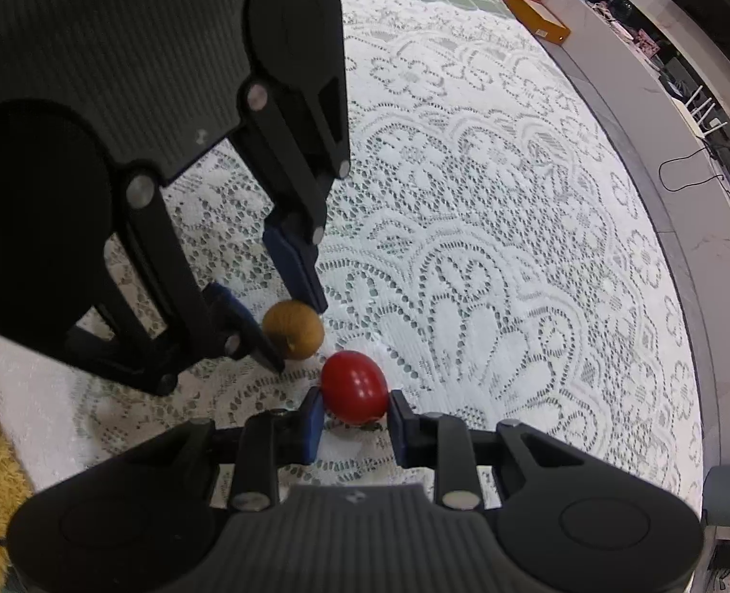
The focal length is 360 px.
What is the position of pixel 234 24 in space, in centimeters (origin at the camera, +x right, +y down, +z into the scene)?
(-2.9, -6.3, 6.0)

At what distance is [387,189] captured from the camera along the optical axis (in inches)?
8.48

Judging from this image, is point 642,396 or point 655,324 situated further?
point 655,324

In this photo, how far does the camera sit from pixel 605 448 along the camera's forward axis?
200mm

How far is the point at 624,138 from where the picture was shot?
3.724 ft

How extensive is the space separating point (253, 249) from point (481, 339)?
13.8 cm

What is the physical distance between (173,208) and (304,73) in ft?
0.425

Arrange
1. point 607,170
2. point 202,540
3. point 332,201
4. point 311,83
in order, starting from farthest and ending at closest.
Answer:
point 607,170, point 332,201, point 311,83, point 202,540

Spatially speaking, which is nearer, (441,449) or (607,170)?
(441,449)

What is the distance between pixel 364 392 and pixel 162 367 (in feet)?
0.258

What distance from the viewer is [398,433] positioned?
0.112 metres

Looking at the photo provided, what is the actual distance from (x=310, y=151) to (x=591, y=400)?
0.768ft

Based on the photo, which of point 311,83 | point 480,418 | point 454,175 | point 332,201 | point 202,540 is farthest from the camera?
point 454,175

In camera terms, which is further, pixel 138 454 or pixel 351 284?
pixel 351 284

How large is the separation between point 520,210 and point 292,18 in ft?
0.700

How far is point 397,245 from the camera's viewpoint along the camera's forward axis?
20.4 centimetres

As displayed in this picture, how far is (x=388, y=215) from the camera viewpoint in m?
0.209

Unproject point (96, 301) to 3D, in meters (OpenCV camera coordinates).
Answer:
(-0.058, 0.000, 0.062)

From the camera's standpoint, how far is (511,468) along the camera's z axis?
70mm

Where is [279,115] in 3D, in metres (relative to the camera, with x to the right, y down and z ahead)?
(-0.024, -0.052, 0.091)

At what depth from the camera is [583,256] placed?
24.4 centimetres

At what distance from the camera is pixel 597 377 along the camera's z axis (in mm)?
213

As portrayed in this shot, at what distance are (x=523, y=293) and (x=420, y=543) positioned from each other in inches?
8.03
